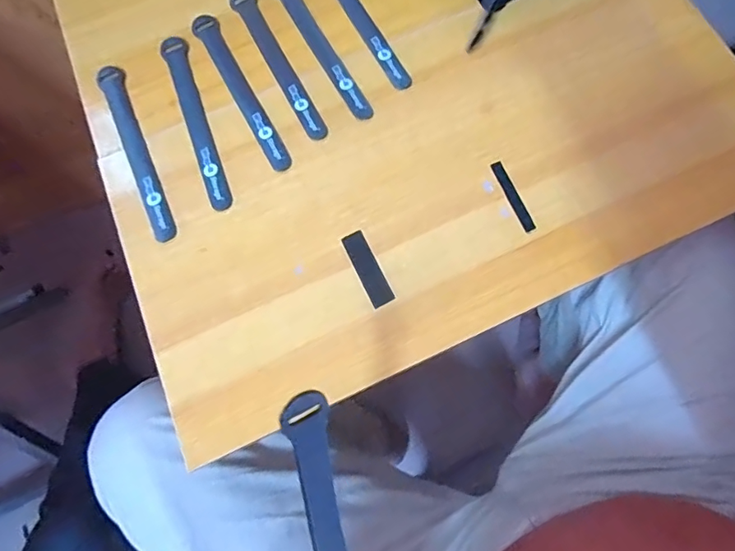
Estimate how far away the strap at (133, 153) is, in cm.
45.4
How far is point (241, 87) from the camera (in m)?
0.472
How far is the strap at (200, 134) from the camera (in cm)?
46.5
